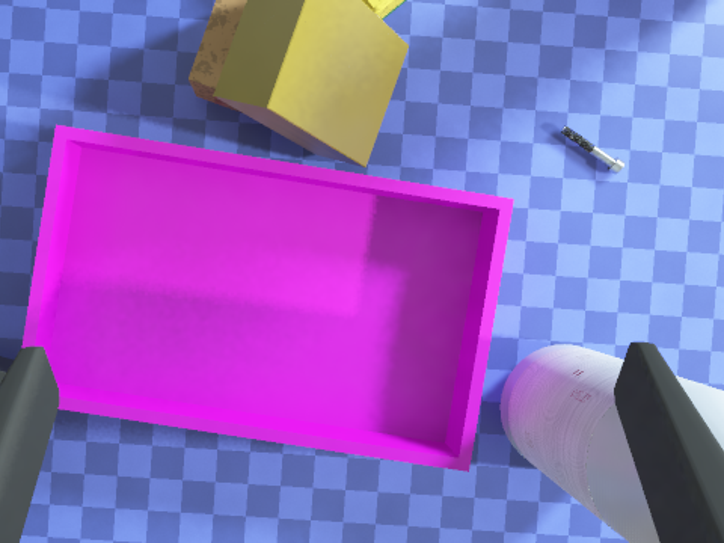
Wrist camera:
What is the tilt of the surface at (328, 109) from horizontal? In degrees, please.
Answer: 54
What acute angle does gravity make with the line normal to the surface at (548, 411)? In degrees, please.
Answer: 90
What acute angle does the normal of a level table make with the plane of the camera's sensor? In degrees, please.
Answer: 83
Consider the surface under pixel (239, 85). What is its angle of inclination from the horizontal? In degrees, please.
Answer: 36
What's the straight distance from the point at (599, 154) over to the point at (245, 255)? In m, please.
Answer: 0.189
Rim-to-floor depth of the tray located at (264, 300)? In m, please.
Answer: 0.032
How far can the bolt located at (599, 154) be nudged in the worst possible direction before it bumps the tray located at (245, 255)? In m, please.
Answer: 0.049
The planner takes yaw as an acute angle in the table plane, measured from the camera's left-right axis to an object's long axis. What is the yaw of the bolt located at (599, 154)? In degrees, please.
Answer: 34
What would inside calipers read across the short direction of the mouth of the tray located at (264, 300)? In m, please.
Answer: 0.120
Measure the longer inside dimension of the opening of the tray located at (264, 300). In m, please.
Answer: 0.207
